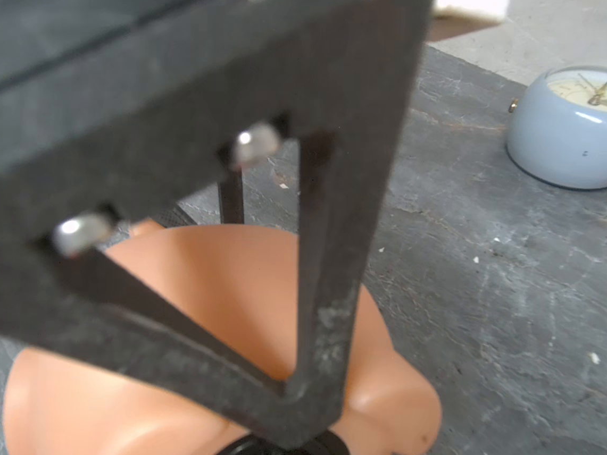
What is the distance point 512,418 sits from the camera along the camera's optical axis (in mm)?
171

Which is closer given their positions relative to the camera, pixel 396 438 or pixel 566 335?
pixel 396 438

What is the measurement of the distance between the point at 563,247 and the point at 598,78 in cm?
12.2

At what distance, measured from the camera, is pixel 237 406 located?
63 mm

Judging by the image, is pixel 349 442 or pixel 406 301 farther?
pixel 406 301

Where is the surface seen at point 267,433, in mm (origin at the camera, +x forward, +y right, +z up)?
(69, -8, -39)

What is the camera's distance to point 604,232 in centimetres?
25.3

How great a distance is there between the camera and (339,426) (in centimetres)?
8.0

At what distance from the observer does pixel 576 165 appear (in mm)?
255

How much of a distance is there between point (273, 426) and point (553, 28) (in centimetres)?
42.6

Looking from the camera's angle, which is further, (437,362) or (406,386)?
(437,362)

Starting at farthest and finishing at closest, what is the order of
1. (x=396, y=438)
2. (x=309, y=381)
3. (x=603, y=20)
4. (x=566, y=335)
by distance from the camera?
(x=603, y=20)
(x=566, y=335)
(x=396, y=438)
(x=309, y=381)

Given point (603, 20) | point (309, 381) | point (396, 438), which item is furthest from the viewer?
point (603, 20)

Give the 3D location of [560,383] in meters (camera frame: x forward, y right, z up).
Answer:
(0.184, 0.126, -0.073)

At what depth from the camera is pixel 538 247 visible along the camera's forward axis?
0.795 ft

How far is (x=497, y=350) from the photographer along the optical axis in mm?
194

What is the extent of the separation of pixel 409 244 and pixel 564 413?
11.2 centimetres

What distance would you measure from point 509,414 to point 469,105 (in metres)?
0.269

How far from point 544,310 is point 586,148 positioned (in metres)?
0.108

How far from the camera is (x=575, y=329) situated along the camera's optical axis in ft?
0.669

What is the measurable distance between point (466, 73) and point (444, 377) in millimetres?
324

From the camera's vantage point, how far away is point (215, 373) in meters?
0.058

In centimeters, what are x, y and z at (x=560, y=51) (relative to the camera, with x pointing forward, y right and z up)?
(36.2, 23.3, 14.8)
